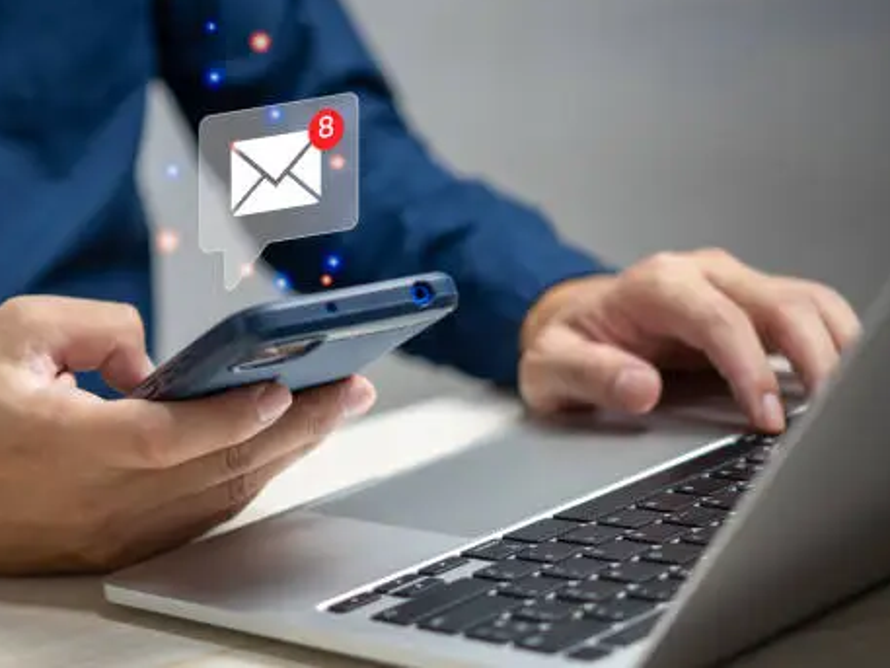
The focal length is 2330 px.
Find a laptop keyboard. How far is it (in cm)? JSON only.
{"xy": [575, 563], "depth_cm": 79.3}
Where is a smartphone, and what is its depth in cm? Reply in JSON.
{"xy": [306, 339], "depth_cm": 75.9}
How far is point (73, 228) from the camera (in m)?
1.121
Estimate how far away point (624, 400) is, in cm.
105.8
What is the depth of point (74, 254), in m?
1.123
